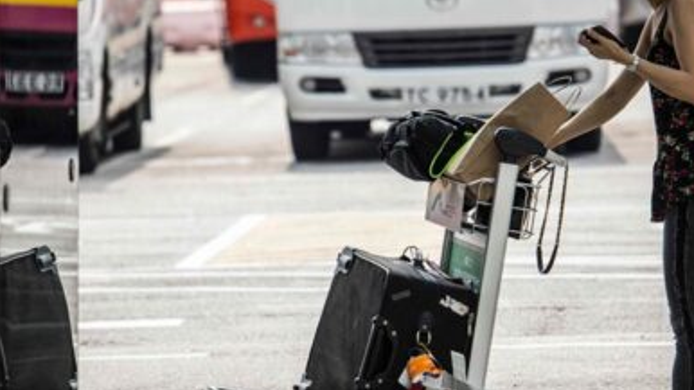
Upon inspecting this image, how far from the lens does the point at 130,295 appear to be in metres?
26.6

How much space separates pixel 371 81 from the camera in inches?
1548

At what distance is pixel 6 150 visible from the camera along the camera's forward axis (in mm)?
13304

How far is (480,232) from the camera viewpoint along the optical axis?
1591cm

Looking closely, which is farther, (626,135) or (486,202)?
(626,135)

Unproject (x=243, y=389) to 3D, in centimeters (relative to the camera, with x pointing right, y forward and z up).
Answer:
(-38, 2073, -71)

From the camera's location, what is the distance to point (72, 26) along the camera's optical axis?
557 inches

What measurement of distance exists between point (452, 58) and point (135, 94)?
4.36 meters

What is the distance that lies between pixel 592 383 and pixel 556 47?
18584 millimetres

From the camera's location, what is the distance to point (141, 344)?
76.3ft

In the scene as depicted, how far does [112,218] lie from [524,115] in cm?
1853

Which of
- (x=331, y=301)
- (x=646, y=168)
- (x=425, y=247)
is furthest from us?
(x=646, y=168)

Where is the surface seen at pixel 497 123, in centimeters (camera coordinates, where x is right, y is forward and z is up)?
(42, 1564, 20)

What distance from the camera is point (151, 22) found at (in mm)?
45723

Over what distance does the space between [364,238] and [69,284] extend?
52.1 ft

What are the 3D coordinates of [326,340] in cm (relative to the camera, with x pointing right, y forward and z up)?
(-6, 1662, -43)

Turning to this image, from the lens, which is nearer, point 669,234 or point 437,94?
point 669,234

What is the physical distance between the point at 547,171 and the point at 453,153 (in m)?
0.37

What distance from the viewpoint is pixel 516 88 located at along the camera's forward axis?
39486 mm

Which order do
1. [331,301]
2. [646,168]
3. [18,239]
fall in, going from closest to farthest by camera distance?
[18,239], [331,301], [646,168]

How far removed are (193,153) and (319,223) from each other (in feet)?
35.0

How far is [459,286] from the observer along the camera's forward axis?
52.3 ft

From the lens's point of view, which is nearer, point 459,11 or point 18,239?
point 18,239
